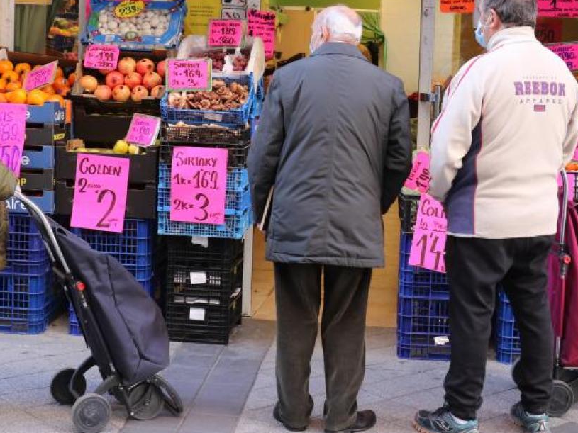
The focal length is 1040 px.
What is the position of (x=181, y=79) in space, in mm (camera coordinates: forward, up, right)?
(6402, 848, -660)

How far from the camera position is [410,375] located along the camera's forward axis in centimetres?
592

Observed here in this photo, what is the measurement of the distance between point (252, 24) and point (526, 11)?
114 inches

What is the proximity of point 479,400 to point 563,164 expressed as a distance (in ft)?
3.78

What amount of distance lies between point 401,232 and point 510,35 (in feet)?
5.89

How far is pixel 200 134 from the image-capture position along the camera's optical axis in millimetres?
6220

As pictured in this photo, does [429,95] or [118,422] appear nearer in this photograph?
[118,422]

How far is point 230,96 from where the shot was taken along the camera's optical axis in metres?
6.31

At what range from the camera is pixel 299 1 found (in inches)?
826

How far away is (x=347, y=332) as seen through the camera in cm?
483

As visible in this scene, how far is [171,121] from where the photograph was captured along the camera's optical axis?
6.29 meters

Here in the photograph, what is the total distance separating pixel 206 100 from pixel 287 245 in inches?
75.3

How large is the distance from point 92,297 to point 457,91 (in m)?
1.86

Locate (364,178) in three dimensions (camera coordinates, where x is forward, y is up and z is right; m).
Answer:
(4.64, 0.17, 0.34)

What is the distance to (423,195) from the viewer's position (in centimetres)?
603

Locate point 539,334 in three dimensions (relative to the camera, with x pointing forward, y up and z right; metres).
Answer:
(4.79, -0.54, 1.15)

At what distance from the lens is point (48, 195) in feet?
21.1

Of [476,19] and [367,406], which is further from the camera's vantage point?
[476,19]

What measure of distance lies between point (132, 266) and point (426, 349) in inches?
73.5

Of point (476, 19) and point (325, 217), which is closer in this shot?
point (325, 217)

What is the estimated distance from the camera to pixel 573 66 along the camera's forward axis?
685 cm
